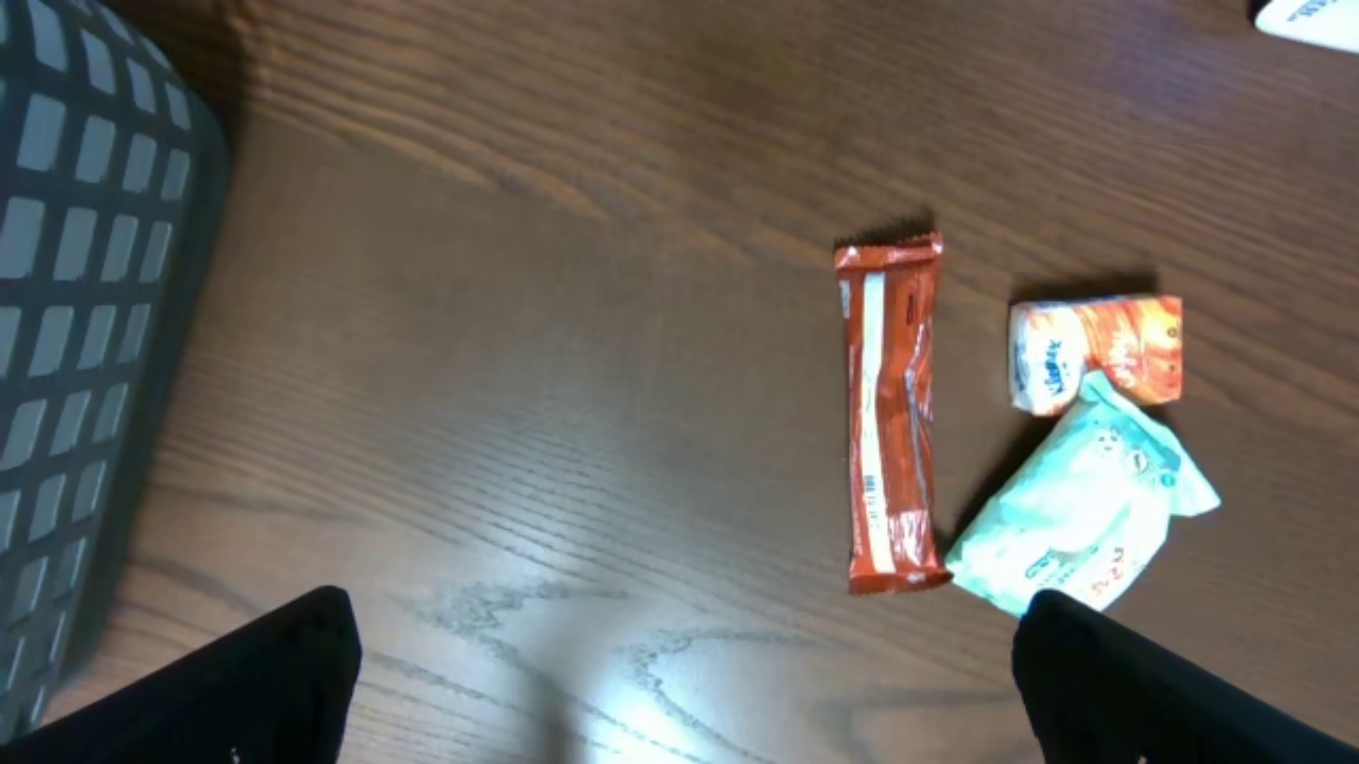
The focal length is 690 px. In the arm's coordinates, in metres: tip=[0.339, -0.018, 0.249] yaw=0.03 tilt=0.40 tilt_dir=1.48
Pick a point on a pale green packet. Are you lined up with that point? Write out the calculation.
Pale green packet: at (1064, 533)
Spot straight below the gripper: (656, 417)
Offset right in the picture ≈ 0.194 m
Offset up in the picture ≈ -0.050 m
Picture right, in the arm's axes = (cos(yaw), sin(yaw)) = (cos(0.03), sin(0.03)) = (1.000, 0.030)
Picture up, in the arm's axes = (-sin(yaw), cos(yaw)) = (-0.030, 1.000)
Move = offset right · picture right + offset up · picture up = 0.194 · (1.000, 0.030) + (-0.050) · (-0.030, 1.000) = (0.196, -0.044) m
Goal = tip + move = (0.339, -0.018) + (0.196, -0.044) = (0.535, -0.062) m
Length of the move = √(0.196² + (-0.044)²) = 0.201 m
Lined up (within 0.02 m)? 0.201 ≥ 0.02, so no
